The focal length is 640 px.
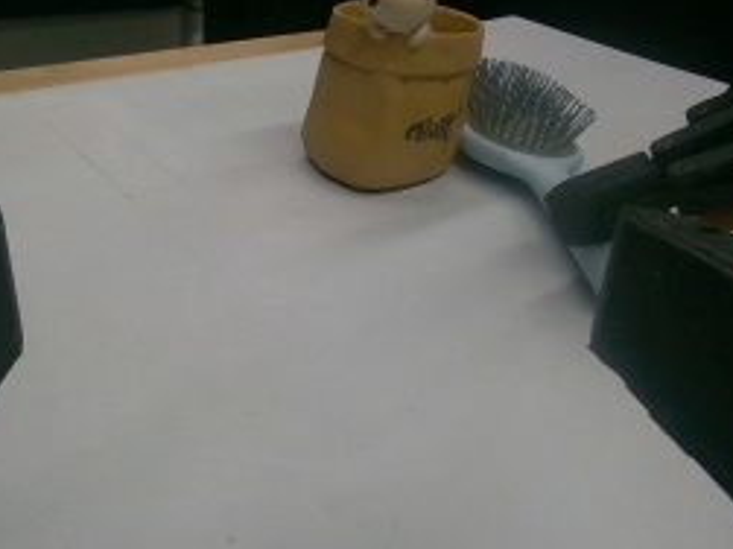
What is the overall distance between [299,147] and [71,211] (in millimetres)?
137

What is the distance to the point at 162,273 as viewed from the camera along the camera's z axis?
0.241 meters

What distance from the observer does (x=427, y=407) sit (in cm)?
20.8

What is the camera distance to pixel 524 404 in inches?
8.54

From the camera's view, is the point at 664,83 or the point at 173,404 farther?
the point at 664,83

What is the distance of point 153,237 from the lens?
25.9 centimetres

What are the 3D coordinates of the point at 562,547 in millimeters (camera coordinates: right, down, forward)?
(50, 72, 175)

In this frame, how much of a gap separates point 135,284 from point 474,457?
0.440 feet

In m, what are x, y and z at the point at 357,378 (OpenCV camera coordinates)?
(-0.004, 0.034, 0.212)

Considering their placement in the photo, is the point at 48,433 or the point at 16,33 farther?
the point at 16,33

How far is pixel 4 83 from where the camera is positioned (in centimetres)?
37.9

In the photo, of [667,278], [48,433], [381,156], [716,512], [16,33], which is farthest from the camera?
[16,33]

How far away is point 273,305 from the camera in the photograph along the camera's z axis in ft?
0.774

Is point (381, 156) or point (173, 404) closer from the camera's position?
point (173, 404)

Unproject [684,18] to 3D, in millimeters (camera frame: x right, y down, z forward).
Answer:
(575, -469, 1248)

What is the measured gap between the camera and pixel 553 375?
23.3 centimetres

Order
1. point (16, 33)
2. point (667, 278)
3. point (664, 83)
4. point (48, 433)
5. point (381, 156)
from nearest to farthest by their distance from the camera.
point (667, 278), point (48, 433), point (381, 156), point (664, 83), point (16, 33)

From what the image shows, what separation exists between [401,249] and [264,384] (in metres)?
0.105

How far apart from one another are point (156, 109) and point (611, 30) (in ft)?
4.016

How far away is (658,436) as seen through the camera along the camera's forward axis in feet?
0.711

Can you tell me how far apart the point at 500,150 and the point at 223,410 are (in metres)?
0.220

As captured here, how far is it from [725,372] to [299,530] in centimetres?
11.8

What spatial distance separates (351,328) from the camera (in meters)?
0.234
